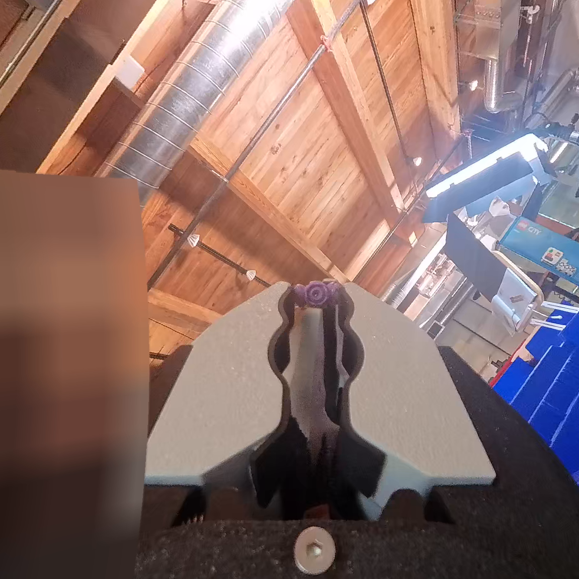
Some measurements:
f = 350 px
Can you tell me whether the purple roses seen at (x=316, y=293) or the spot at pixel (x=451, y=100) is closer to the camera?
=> purple roses seen at (x=316, y=293)
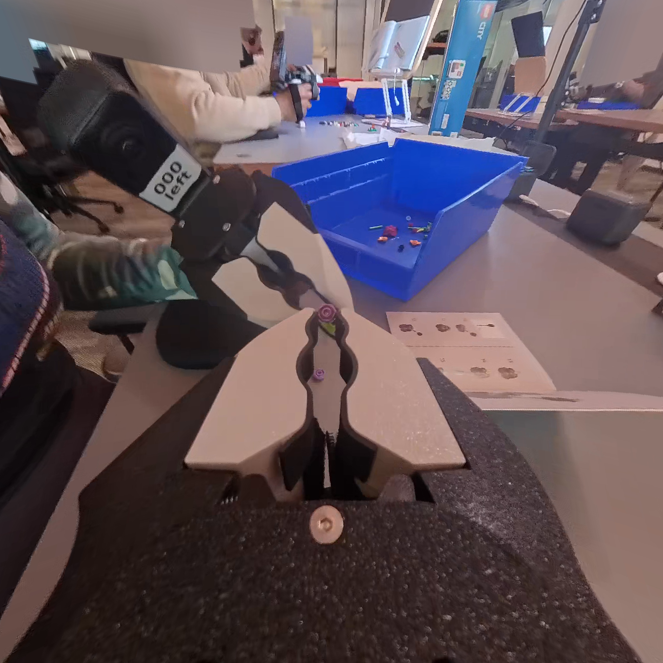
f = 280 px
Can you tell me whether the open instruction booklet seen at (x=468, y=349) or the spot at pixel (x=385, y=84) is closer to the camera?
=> open instruction booklet seen at (x=468, y=349)
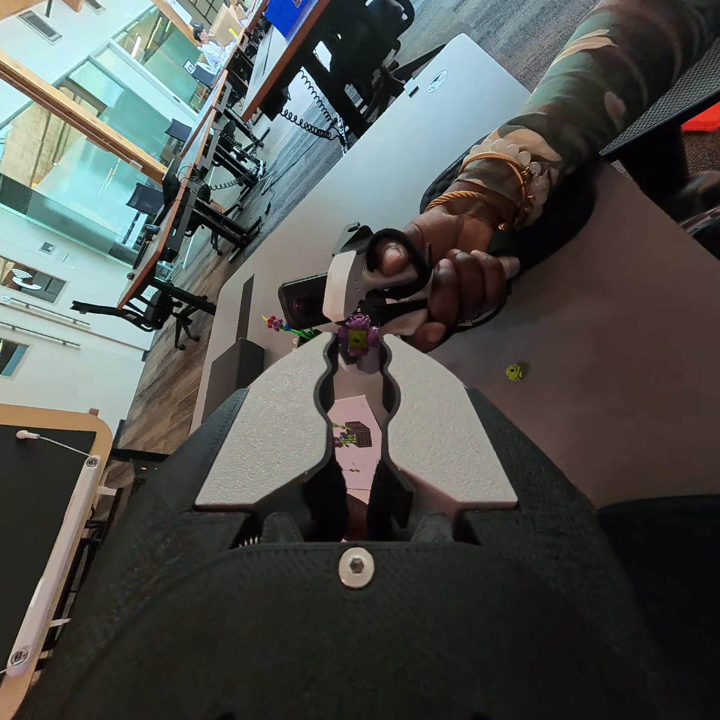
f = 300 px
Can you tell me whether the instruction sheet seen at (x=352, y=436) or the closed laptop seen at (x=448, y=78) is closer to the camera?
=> instruction sheet
